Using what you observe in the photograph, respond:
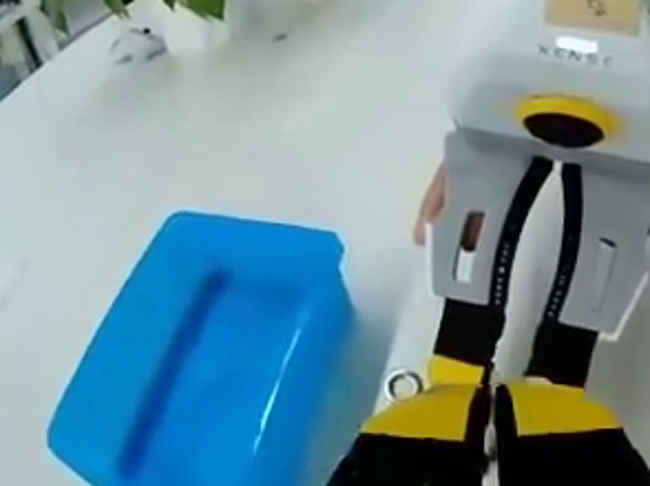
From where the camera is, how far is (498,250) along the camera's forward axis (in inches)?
6.30

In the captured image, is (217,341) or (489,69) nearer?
(489,69)

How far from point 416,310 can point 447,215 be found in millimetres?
103

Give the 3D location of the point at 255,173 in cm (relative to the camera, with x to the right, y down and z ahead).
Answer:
(-6.0, -5.6, 38.8)

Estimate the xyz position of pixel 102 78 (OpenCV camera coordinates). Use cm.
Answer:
(-38.8, -24.1, 68.0)

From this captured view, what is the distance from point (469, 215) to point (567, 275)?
1.66 inches

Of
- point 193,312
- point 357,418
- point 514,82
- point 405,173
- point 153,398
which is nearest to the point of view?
point 514,82

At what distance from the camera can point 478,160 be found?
0.162 m

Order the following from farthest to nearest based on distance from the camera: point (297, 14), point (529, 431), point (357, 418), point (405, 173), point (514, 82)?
point (297, 14) → point (405, 173) → point (357, 418) → point (514, 82) → point (529, 431)

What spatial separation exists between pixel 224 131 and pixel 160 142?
0.263 ft

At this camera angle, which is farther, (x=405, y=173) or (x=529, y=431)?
(x=405, y=173)

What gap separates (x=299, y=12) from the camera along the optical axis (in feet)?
2.156

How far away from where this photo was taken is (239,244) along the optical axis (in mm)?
279

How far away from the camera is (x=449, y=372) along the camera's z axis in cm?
16.3

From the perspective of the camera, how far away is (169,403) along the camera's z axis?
10.11 inches

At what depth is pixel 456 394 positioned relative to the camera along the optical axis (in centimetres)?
11.0

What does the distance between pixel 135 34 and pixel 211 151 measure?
390 millimetres

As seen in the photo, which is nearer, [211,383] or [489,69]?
[489,69]

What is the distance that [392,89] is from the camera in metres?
0.432

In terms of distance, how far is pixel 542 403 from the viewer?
9.5 cm

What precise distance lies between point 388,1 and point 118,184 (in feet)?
1.503

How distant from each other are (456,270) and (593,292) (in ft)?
0.166

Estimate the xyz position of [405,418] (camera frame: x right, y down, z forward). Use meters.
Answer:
(0.015, 0.038, 0.095)
